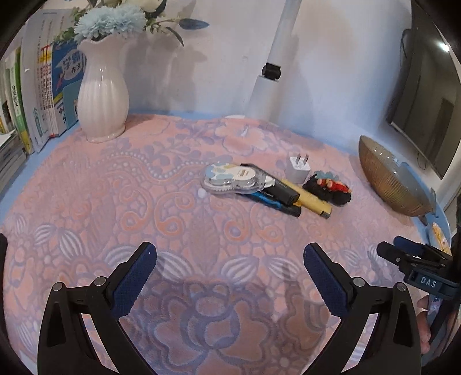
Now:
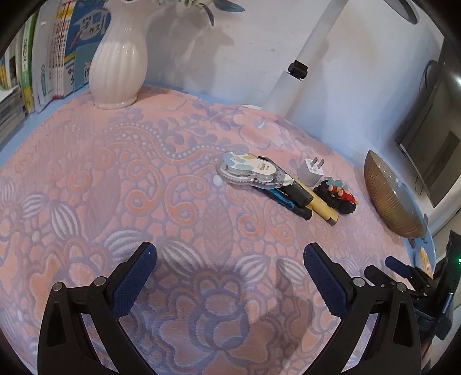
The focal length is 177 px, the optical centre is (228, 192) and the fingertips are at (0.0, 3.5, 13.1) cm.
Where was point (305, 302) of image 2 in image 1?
[300, 299]
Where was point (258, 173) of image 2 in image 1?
[237, 180]
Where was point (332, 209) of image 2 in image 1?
[325, 202]
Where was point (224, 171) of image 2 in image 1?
[207, 183]
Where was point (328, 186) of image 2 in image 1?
[317, 180]
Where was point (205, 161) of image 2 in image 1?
[189, 177]
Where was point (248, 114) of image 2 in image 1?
[230, 124]
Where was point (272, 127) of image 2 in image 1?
[256, 132]
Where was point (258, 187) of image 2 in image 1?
[241, 192]
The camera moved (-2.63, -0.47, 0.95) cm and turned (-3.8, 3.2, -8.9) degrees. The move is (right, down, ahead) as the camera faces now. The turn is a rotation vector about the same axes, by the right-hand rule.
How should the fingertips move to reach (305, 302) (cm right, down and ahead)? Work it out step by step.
Same point in image 1: (300, 299)
Lens distortion: too large to triangulate
Depth by eye ≈ 12.1 cm
Right of the camera ≈ 6.7 cm
Down from the camera ≈ 9.6 cm
Offset = (right, down, depth) − fingertips = (6.7, 9.6, 12.1) − (0.0, 3.5, 13.1) = (6.7, 6.1, -1.0) cm
Would the fingertips close on that exact spot? no
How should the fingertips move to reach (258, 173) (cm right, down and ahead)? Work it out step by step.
Same point in image 1: (237, 180)
Lens distortion: small
With the camera's turn undone = (237, 180) rotated by (3.8, -3.2, 8.9) degrees = (230, 169)
Shift in x = 230 − 258 = -28 px
Pixels from centre = 230 − 228 = 2 px
Depth = (focal length × move right − pixels from centre × move ahead) ÷ shift = (177 × (-2.63) − 2 × 0.95) ÷ (-28) = (-465.51 − 1.9) ÷ (-28) = -467.41 ÷ (-28) = 16.7 cm
Right of the camera = (x − centre x) × depth ÷ focal length = (258 − 228) × 16.7 ÷ 177 = 2.8 cm
Down from the camera = (y − centre y) × depth ÷ focal length = (173 − 192) × 16.7 ÷ 177 = -1.8 cm
Offset = (right, down, depth) − fingertips = (2.8, -1.8, 16.7) − (0.0, 3.5, 13.1) = (2.8, -5.3, 3.6) cm
Would the fingertips close on that exact spot? no
